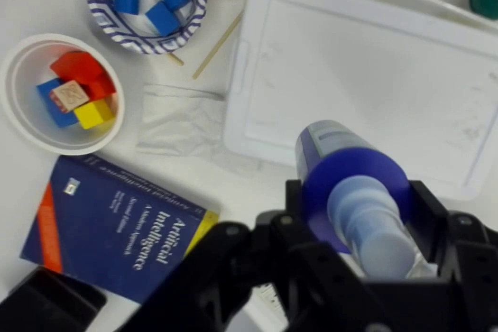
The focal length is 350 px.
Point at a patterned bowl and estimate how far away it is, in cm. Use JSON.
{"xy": [129, 29], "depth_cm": 46.6}
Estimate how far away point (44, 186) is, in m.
0.547
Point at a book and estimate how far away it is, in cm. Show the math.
Location: (116, 230)
Edge pixels: (98, 285), (142, 178)
Apparent size = √((142 - 98)² + (285 - 178)²) = 116 px
True size ≈ 19.2 cm
Distance = focal length · true size / apparent size = 350 · 19.2 / 116 = 57.9 cm
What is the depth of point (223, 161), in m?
0.544
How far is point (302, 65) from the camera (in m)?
0.385
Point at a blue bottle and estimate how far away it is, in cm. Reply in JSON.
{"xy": [356, 189], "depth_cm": 14.7}
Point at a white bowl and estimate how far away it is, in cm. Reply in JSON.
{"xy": [26, 71], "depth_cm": 47.2}
